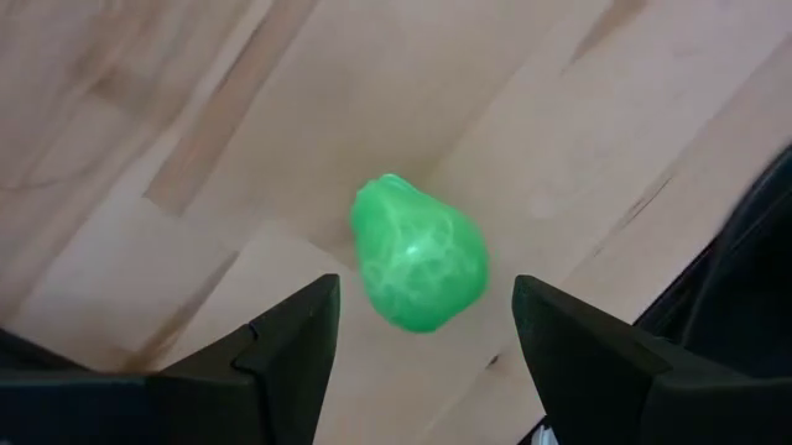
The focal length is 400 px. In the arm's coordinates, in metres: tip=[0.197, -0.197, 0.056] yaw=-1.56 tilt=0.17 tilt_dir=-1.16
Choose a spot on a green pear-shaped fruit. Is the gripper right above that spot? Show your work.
Green pear-shaped fruit: pixel (416, 252)
Going straight down, the gripper lands at: (423, 272)
Error right in the picture: about -0.002 m
Error up in the picture: about 0.005 m
Picture right, in the arm's axes = (cos(yaw), sin(yaw)) = (cos(-1.56), sin(-1.56)) = (0.011, -1.000)
Picture up, in the arm's axes = (-sin(yaw), cos(yaw)) = (1.000, 0.011)
Move = error right * picture right + error up * picture up = -0.002 * (0.011, -1.000) + 0.005 * (1.000, 0.011) = (0.005, 0.002) m
Goal = tip + move = (0.197, -0.197) + (0.005, 0.002) = (0.202, -0.195) m
Length of the move = sqrt(0.005^2 + 0.002^2) = 0.005 m
Lined up (within 0.02 m)? 0.005 < 0.02, so yes
